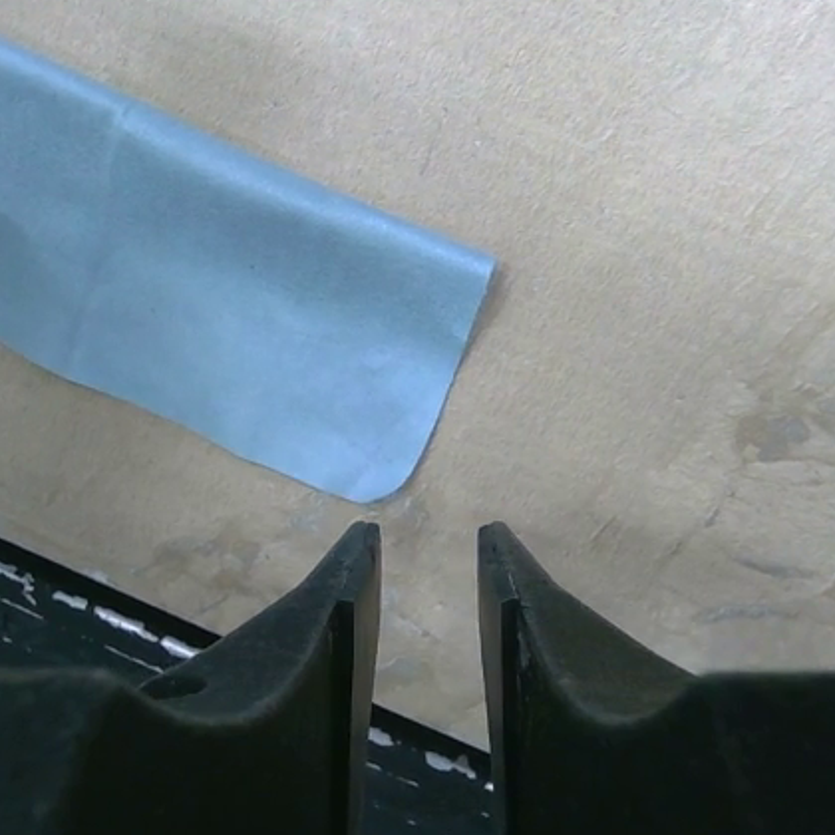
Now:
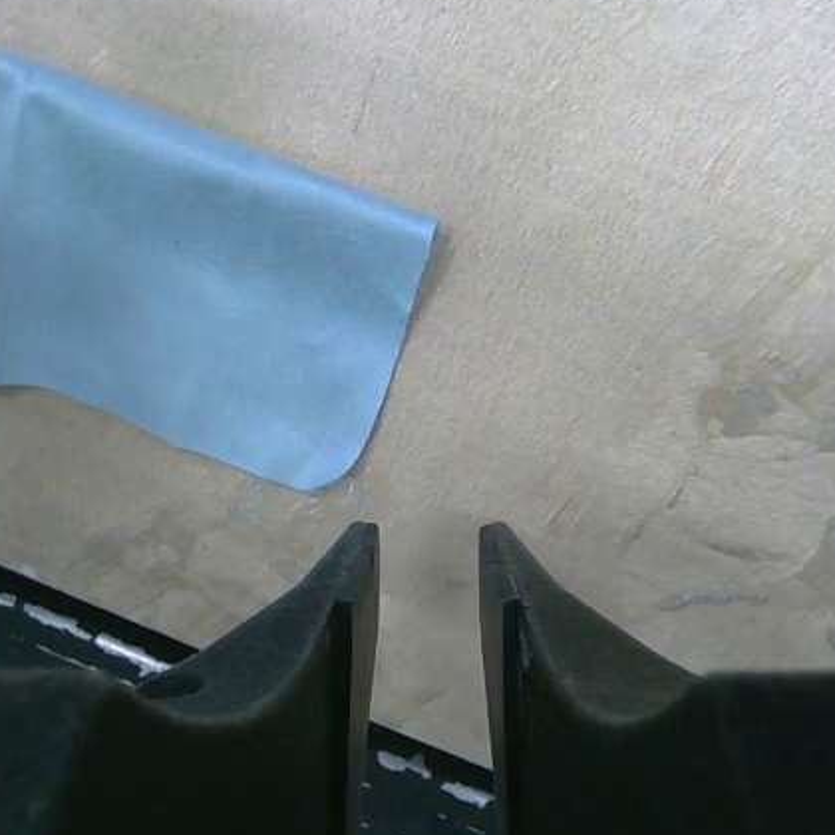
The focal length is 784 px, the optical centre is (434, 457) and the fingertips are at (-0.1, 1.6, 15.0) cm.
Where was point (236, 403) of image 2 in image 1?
[298, 419]
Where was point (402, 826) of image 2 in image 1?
[447, 823]
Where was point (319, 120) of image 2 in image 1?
[388, 163]
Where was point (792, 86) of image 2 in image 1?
[828, 140]
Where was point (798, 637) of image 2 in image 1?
[826, 651]
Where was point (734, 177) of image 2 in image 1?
[773, 222]
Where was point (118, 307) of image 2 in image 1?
[192, 325]
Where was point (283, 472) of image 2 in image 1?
[339, 485]
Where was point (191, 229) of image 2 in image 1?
[266, 257]
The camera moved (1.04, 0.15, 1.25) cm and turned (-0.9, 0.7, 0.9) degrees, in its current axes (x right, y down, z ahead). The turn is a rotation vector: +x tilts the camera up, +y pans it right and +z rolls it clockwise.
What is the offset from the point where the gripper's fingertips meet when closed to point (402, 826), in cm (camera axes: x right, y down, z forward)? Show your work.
In image 1: (447, 823)
Lens distortion: small
With the camera's turn undone = (447, 823) rotated by (0.9, -0.7, -0.9) degrees = (443, 808)
Disparity in x = 443 - 402 = 41 px
Pixels from centre = 443 - 434 = 9 px
Depth = (focal length * move right - pixels from centre * move ahead) / disparity = (784 * 1.04 - 9 * 1.25) / 41 = (815.36 - 11.25) / 41 = 804.11 / 41 = 19.6 cm
Right of the camera = (x - centre x) * depth / focal length = (402 - 434) * 19.6 / 784 = -0.8 cm
Down from the camera = (y - centre y) * depth / focal length = (826 - 457) * 19.6 / 784 = 9.2 cm
From the fingertips = (right, down, depth) - fingertips = (-0.8, 9.2, 19.6) - (-0.1, 1.6, 15.0) = (-0.7, 7.6, 4.6) cm
If I closed now, would that point be between the fingertips? no
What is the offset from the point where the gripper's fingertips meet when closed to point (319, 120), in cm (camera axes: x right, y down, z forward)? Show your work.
In image 1: (388, 163)
Lens distortion: small
With the camera's turn undone = (388, 163) rotated by (0.9, -0.7, -0.9) degrees = (373, 149)
Disparity in x = 373 - 319 = 54 px
Pixels from centre = 373 - 434 = -61 px
Depth = (focal length * move right - pixels from centre * move ahead) / disparity = (784 * 1.04 - (-61) * 1.25) / 54 = (815.36 - (-76.25)) / 54 = 891.61 / 54 = 16.5 cm
Right of the camera = (x - centre x) * depth / focal length = (319 - 434) * 16.5 / 784 = -2.4 cm
Down from the camera = (y - centre y) * depth / focal length = (120 - 457) * 16.5 / 784 = -7.1 cm
From the fingertips = (right, down, depth) - fingertips = (-2.4, -7.1, 16.5) - (-0.1, 1.6, 15.0) = (-2.3, -8.7, 1.5) cm
If I closed now, would that point be between the fingertips? no
